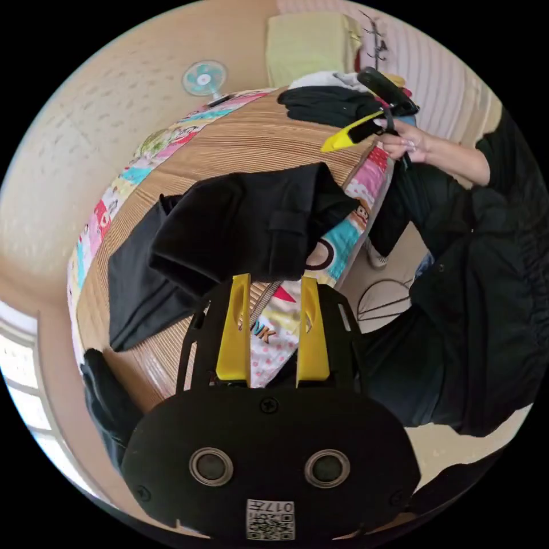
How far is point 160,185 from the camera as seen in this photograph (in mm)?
456

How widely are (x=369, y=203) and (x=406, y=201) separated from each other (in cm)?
21.1

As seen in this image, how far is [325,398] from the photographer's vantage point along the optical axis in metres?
0.047

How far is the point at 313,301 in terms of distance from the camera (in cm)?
9.8

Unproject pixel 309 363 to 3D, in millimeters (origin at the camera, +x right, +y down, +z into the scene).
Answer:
(15, 37, 66)

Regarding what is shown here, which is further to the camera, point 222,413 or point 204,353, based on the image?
point 204,353

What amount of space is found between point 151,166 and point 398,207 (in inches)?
44.97

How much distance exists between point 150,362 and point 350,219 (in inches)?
19.82

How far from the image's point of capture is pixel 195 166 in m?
0.432

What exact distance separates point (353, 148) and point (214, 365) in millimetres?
519

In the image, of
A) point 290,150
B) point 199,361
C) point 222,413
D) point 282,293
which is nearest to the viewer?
point 222,413

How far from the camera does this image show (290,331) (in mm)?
218

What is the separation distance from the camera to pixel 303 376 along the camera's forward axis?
62 millimetres

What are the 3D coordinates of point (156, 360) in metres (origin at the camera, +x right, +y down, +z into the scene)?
(-0.262, 0.175, 0.271)

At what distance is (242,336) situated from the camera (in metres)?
0.077

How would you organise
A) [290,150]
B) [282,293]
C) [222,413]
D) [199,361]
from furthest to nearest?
[290,150] → [282,293] → [199,361] → [222,413]

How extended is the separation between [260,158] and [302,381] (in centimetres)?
49.0

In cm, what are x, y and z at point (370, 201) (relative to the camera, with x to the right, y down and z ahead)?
(19.7, -16.3, 28.1)

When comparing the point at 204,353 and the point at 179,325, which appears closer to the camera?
the point at 204,353

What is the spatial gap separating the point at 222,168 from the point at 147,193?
1.183 feet

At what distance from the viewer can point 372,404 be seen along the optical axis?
0.044m

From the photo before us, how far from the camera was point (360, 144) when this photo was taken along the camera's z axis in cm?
32.1

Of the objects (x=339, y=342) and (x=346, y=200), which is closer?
(x=339, y=342)
